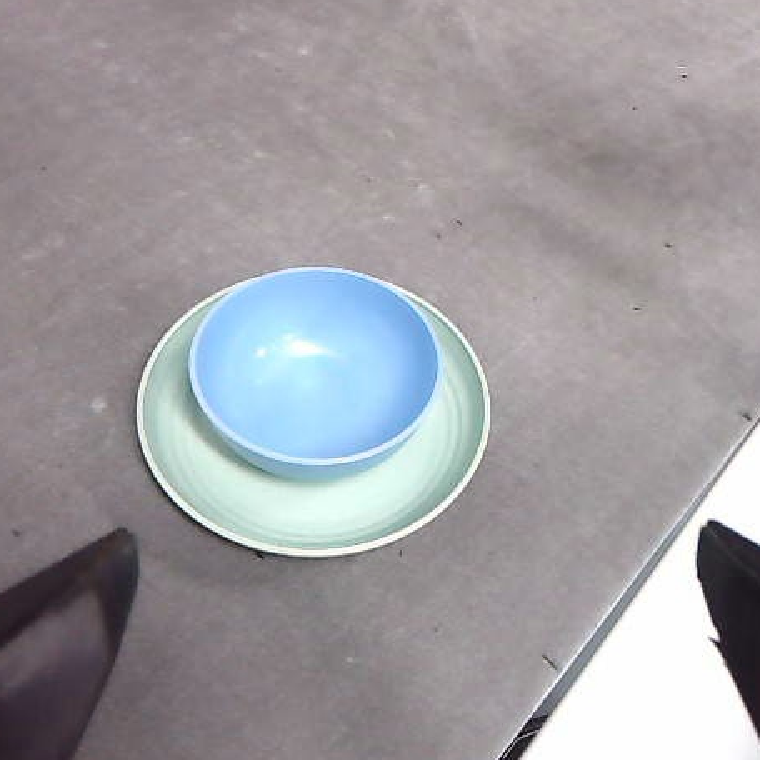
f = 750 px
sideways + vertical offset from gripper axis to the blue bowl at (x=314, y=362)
Left 2.7 inches; down 3.7 inches
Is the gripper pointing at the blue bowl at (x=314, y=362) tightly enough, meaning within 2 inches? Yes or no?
No
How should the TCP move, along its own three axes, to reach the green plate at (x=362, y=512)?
Left 1.3 inches; down 6.1 inches; forward 10.3 inches
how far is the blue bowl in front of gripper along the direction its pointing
13.3 inches
